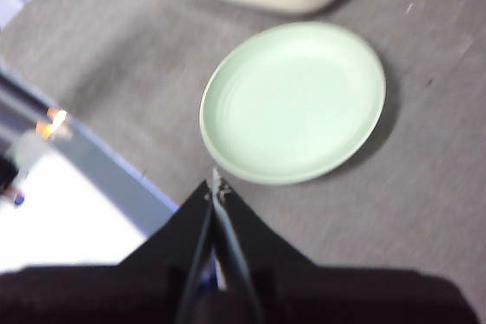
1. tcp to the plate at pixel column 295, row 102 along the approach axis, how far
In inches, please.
Depth-wise, along the approach, the plate at pixel column 295, row 102 lies in front of the fingers by 11.5 in.
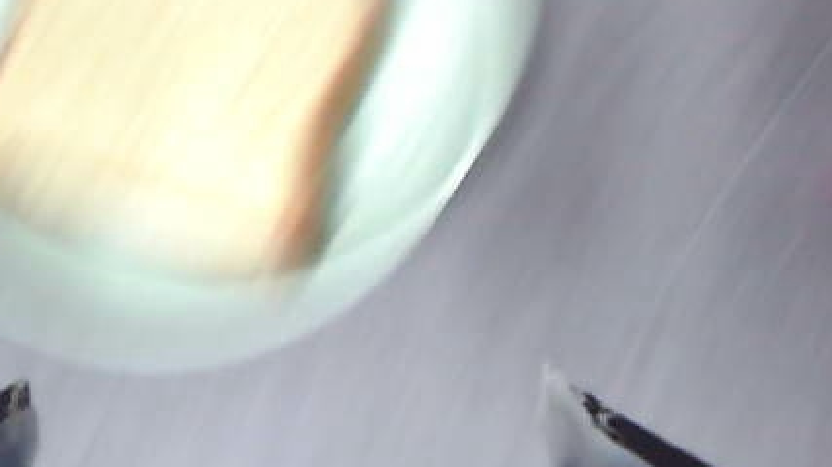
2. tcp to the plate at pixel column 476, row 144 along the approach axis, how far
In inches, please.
Depth-wise, along the approach, the plate at pixel column 476, row 144 lies in front of the fingers by 4.3 in.
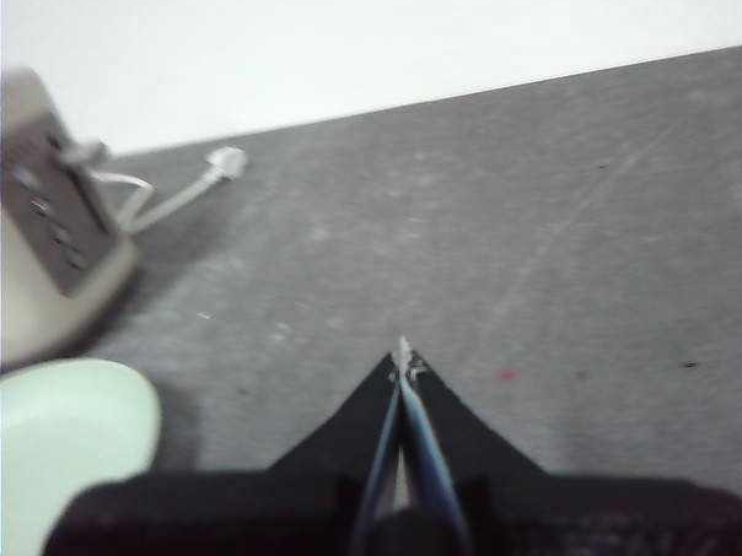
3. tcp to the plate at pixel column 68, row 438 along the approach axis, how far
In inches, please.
Depth-wise, along the approach, the plate at pixel column 68, row 438 lies in front of the fingers by 5.7 in.
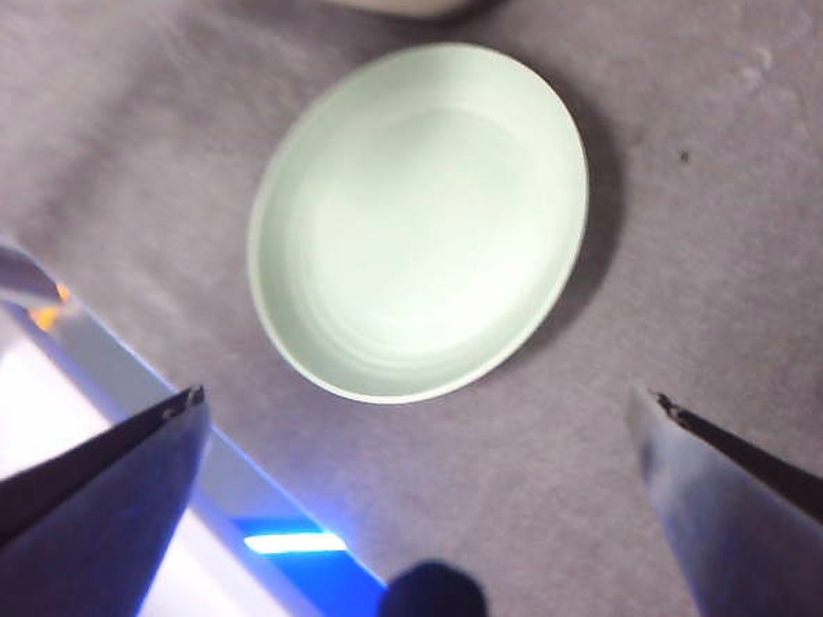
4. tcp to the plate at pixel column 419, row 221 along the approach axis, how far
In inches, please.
Depth-wise, along the approach, the plate at pixel column 419, row 221 lies in front of the fingers by 8.8 in.
